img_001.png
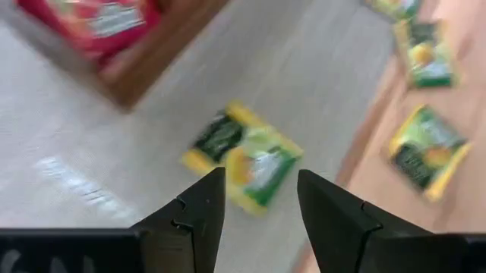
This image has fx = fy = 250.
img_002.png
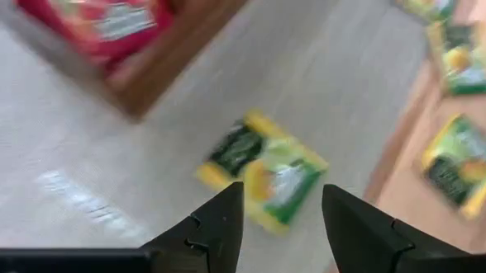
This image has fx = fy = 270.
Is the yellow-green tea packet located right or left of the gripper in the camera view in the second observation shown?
right
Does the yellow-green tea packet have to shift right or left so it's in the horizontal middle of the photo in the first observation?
left
